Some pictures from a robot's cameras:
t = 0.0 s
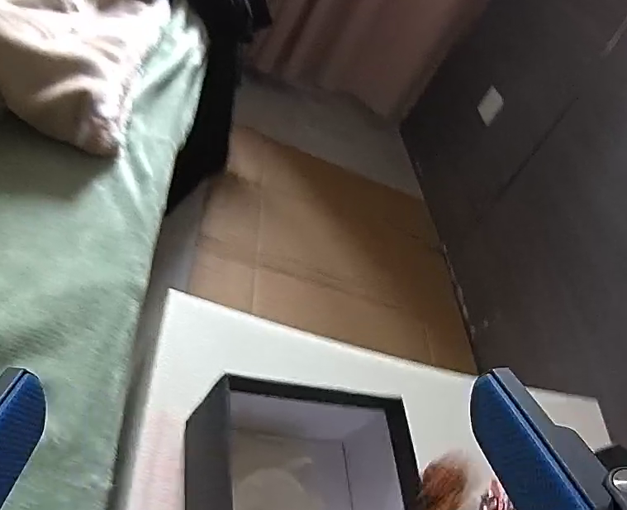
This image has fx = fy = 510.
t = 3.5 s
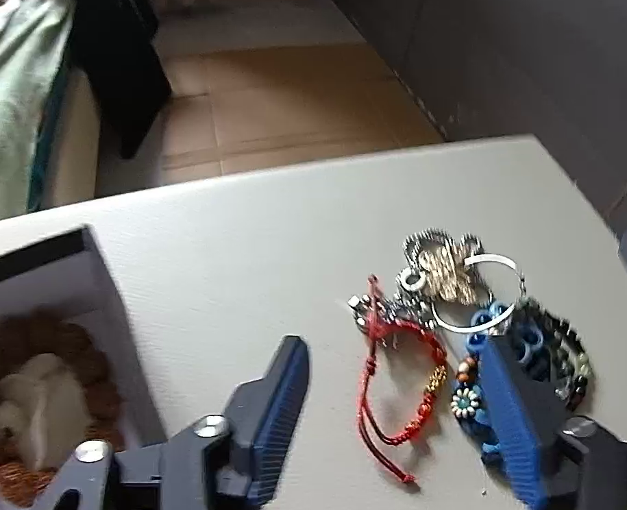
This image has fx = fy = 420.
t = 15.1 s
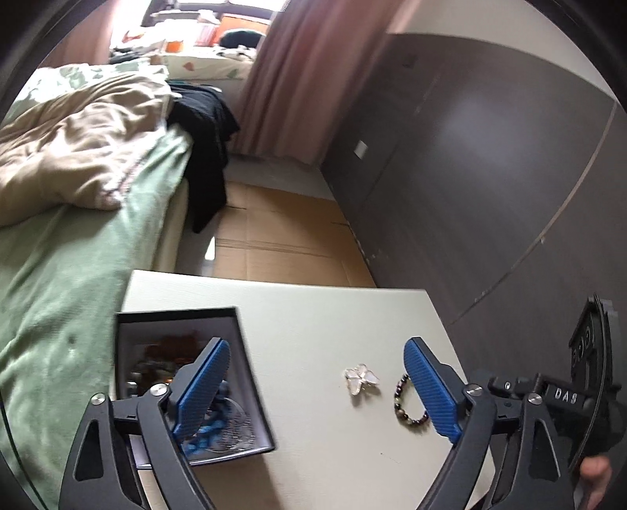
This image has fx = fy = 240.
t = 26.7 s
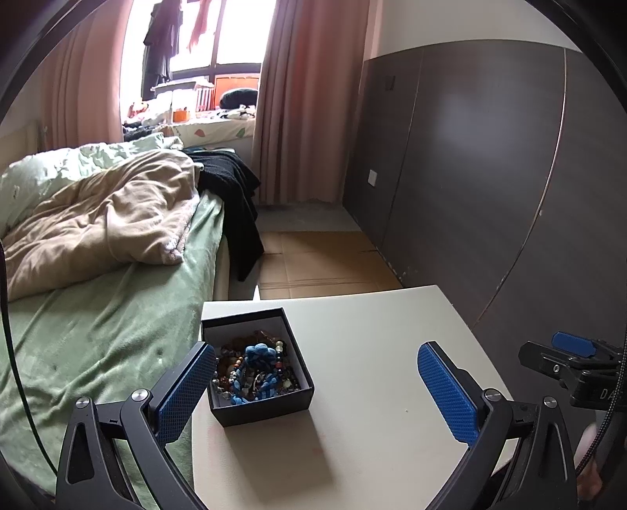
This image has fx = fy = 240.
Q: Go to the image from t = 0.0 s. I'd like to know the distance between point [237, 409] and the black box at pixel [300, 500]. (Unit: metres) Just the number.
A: 0.067
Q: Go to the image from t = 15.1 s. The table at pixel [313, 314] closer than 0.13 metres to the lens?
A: no
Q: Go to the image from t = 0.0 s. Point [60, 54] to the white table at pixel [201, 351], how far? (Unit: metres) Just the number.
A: 0.245
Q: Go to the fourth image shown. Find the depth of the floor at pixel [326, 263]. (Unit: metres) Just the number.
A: 1.240
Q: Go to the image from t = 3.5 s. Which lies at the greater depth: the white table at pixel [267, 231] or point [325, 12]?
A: point [325, 12]
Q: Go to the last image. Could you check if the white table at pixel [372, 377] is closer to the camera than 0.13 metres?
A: no
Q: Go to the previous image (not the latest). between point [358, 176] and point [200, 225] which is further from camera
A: point [358, 176]
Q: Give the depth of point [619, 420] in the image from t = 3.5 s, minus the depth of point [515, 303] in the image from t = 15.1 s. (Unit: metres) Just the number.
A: -0.304
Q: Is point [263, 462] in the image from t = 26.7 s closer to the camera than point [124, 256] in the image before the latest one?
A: yes
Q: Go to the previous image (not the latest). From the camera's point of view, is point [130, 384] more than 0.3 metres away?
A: no
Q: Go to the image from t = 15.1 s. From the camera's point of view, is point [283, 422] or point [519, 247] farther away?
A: point [519, 247]
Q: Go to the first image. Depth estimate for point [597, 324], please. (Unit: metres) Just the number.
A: 0.860
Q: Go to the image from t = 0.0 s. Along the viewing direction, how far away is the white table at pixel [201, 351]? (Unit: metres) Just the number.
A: 0.297
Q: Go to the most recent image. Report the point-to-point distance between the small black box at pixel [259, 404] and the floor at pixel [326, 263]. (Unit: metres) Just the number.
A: 1.061
